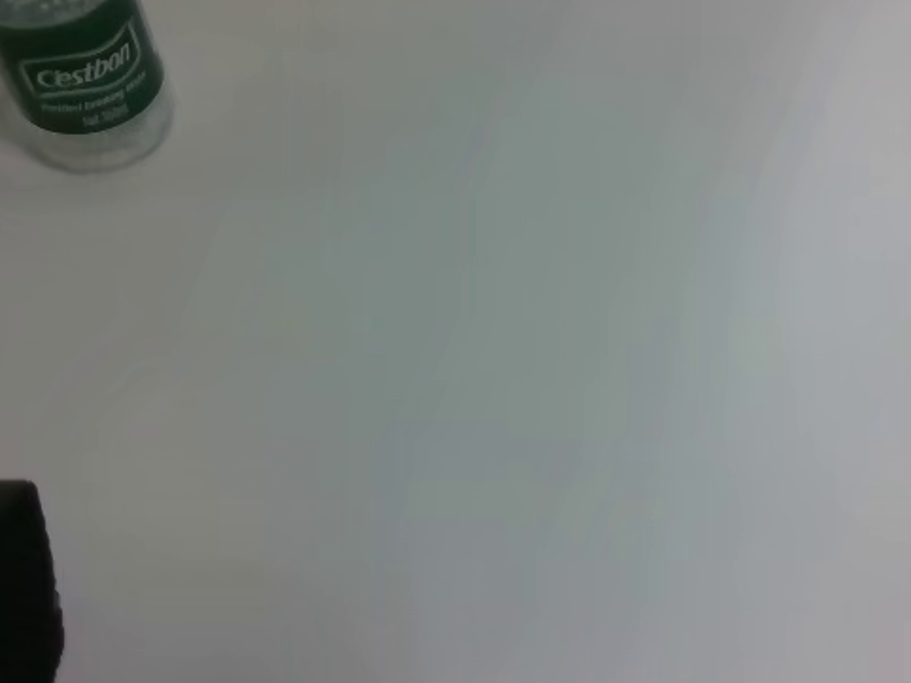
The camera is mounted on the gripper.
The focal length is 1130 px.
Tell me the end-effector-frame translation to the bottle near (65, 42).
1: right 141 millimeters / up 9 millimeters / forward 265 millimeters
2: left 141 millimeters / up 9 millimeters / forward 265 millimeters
2
